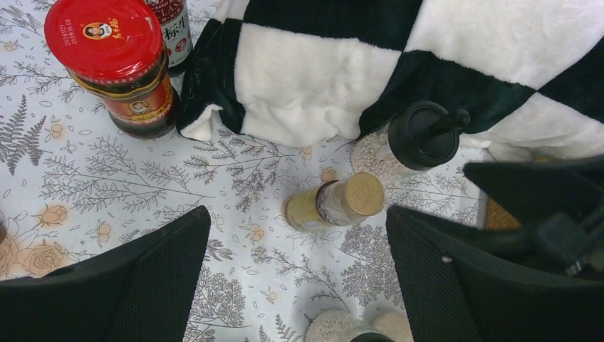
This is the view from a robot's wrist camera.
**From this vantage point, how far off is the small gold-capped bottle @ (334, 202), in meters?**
0.209

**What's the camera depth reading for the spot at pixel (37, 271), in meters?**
0.267

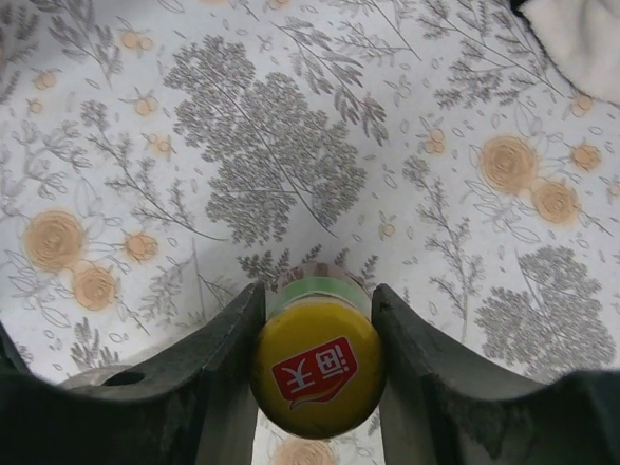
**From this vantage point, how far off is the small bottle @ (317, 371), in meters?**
0.104

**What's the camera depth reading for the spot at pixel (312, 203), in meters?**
0.300

